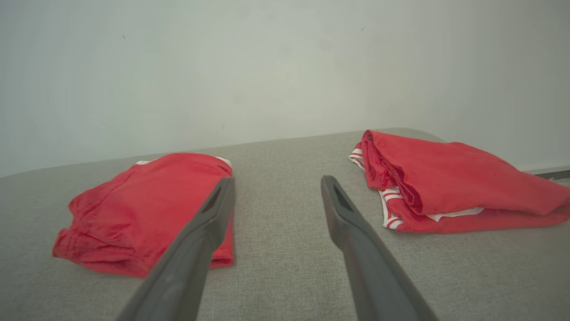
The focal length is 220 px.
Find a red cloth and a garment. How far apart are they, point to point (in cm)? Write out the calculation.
Red cloth: at (133, 212), depth ≈ 20.8 cm
Garment: at (452, 190), depth ≈ 22.6 cm
Offset across the image ≈ 32.3 cm
Depth offset = 22.6 - 20.8 = 1.8 cm
Straight-line distance = sqrt(offset across the image^2 + depth offset^2) = sqrt(32.3^2 + 1.8^2) = 32.4 cm
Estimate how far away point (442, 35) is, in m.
0.53
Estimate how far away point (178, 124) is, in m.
0.61
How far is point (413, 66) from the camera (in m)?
0.56
